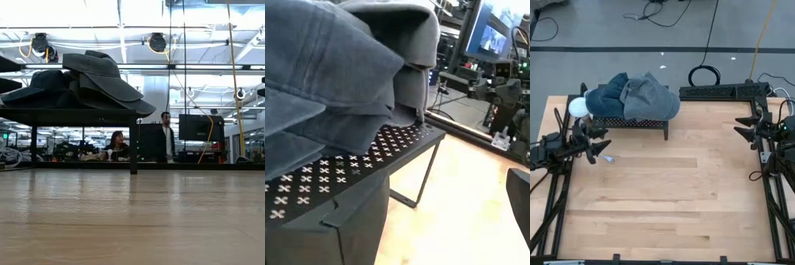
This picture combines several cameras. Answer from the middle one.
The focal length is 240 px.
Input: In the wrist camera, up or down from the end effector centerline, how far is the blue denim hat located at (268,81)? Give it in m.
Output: Approximately 0.040 m up.
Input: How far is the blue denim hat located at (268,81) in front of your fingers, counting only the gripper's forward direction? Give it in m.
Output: Roughly 0.025 m ahead of the tips.
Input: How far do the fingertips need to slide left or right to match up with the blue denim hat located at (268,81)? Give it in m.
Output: Around 0.089 m left.
